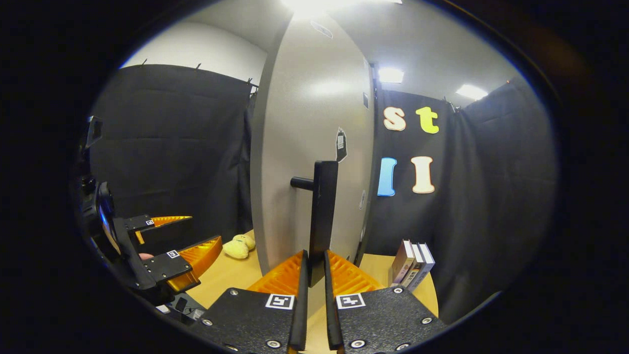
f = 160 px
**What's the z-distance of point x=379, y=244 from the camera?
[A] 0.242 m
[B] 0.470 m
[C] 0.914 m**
[C] 0.914 m

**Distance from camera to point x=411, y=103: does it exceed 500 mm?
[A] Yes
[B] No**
[A] Yes

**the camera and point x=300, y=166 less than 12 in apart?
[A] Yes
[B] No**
[A] Yes

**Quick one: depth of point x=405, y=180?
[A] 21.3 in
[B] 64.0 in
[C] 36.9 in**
[C] 36.9 in

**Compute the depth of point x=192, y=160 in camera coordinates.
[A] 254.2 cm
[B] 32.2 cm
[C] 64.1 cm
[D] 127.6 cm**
[C] 64.1 cm

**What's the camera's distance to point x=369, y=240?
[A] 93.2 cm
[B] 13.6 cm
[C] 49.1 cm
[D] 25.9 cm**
[A] 93.2 cm

